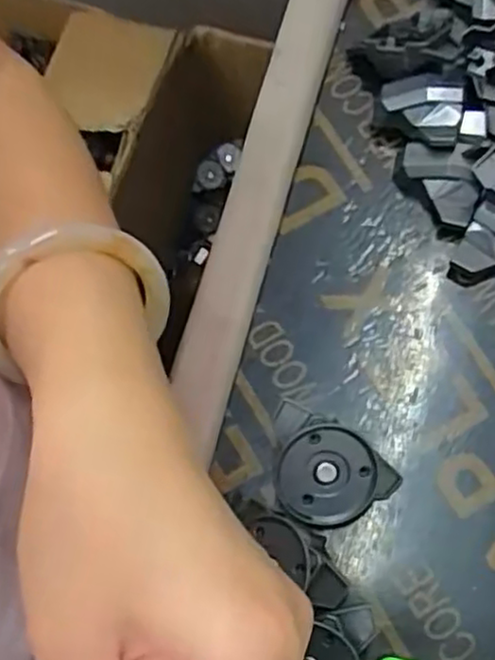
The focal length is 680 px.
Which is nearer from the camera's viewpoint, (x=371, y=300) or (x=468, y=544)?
(x=468, y=544)

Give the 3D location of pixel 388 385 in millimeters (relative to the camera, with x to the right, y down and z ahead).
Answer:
(65, 26, 302)

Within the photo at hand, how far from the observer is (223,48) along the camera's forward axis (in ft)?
3.12

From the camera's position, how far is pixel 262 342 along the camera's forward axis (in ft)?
1.05

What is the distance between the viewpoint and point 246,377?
12.41 inches

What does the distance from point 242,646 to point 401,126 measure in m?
0.26

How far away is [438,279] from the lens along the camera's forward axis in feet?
1.04

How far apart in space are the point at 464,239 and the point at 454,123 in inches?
2.11

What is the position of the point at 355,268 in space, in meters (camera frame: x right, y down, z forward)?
(0.053, -0.026, 0.328)

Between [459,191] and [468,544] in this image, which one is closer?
[468,544]

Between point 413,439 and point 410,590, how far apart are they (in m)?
0.07

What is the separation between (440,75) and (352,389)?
0.15m

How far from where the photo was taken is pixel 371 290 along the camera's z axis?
0.32m

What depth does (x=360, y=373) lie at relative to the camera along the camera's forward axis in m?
0.31

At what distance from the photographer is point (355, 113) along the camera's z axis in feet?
1.18

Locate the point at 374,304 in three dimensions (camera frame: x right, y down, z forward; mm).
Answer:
(60, -10, 318)

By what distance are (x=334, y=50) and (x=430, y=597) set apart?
10.84 inches

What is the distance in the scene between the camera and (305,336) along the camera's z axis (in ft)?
1.04

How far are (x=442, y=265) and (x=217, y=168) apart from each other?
0.78 meters

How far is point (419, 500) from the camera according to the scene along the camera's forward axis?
27.8cm
